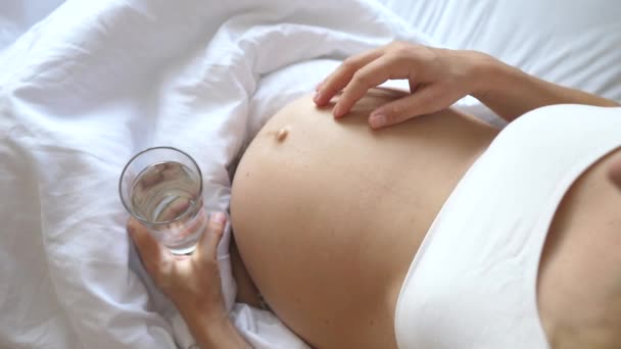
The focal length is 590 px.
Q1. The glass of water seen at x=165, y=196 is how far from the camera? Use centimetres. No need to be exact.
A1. 54 centimetres

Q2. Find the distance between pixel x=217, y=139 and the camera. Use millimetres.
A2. 590 millimetres

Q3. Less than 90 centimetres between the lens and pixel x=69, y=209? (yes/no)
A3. yes

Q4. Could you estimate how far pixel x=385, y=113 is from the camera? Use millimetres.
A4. 547 millimetres

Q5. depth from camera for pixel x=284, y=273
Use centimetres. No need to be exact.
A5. 54 centimetres

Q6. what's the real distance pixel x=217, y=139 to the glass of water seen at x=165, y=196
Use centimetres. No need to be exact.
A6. 9 centimetres

